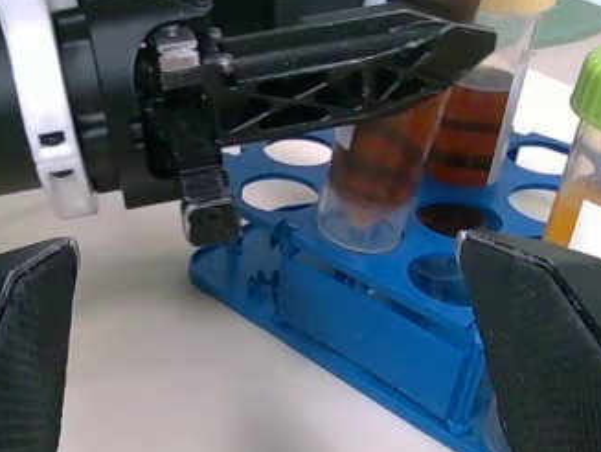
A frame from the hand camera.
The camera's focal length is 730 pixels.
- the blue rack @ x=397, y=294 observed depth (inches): 7.9
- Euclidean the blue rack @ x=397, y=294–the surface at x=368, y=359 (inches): 1.0
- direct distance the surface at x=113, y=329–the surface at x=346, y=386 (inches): 3.1
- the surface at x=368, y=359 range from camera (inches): 8.5
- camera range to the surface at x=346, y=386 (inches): 9.1
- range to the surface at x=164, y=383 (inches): 8.7
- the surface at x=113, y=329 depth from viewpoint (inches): 9.4
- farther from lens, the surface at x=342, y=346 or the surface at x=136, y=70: surface at x=342, y=346
